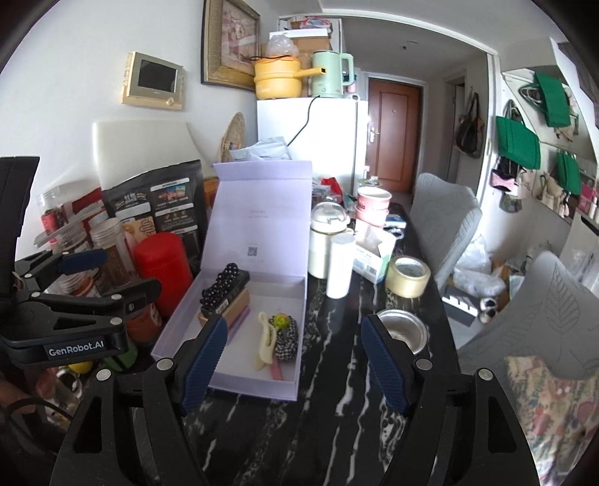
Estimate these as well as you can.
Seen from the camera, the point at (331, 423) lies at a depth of 255 mm.
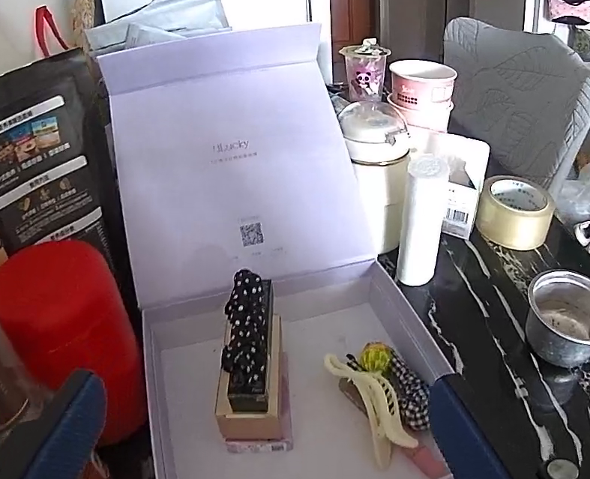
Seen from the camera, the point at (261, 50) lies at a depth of 444 mm.
